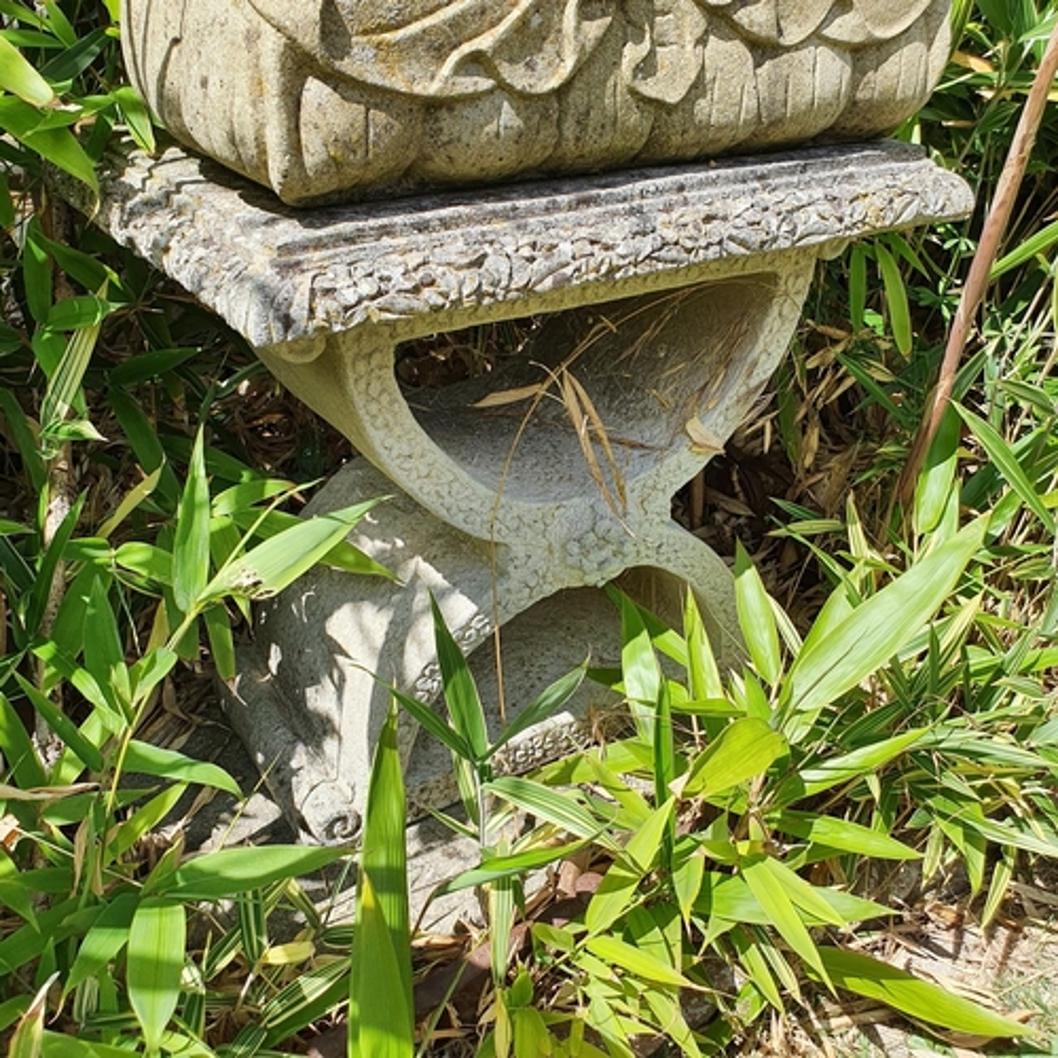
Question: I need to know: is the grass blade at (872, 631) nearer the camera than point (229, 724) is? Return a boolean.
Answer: True

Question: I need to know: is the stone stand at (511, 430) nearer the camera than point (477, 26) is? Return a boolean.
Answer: False

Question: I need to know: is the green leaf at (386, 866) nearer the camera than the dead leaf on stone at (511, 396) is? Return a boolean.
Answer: True

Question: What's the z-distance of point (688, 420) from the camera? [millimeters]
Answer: 1098 millimeters.

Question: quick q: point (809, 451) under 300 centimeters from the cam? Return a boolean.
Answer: True

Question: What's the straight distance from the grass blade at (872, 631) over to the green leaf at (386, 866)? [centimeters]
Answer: Approximately 30.1 centimeters.

